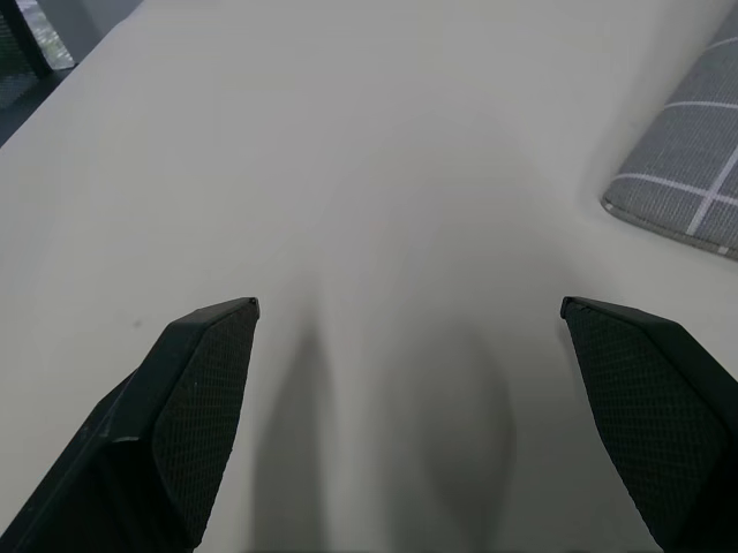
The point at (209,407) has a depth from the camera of 3 in.
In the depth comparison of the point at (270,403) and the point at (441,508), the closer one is the point at (441,508).
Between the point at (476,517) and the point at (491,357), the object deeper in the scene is the point at (491,357).
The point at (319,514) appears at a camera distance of 4 in.
